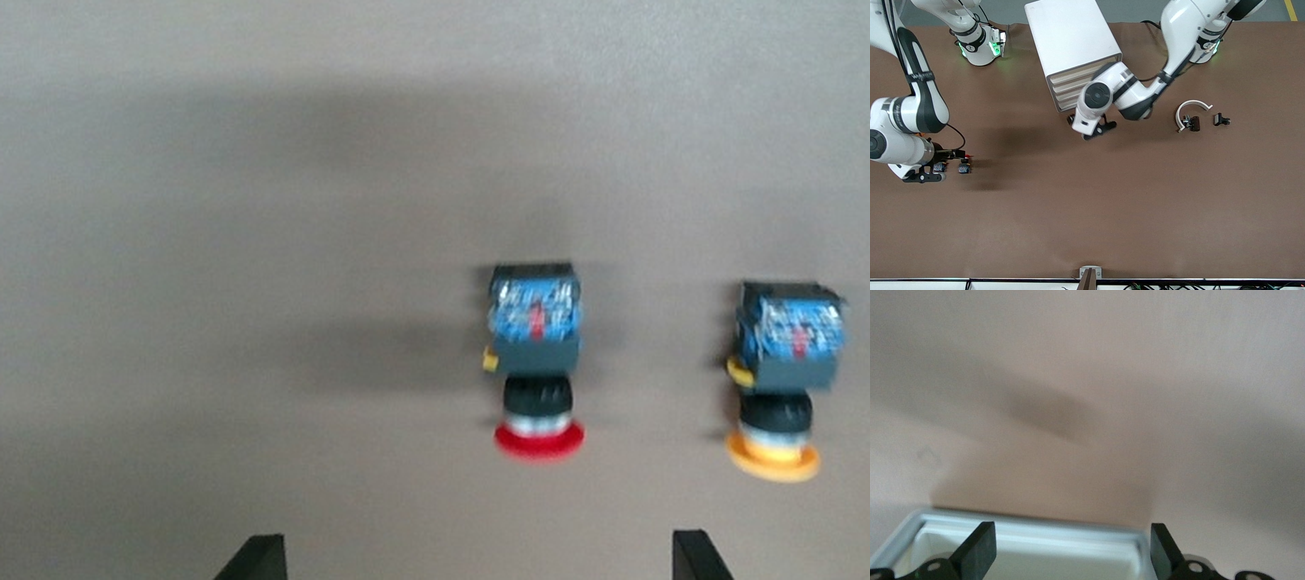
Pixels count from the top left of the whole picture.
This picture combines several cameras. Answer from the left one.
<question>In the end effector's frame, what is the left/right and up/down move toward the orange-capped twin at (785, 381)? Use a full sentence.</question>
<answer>The lateral and vertical move bringing the gripper in line with the orange-capped twin at (785, 381) is 11.6 cm to the right and 1.8 cm up.</answer>
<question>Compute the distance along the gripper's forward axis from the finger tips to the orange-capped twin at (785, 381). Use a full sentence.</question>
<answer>Depth-wise, along the approach, the orange-capped twin at (785, 381) lies in front of the fingers by 9.8 cm.</answer>
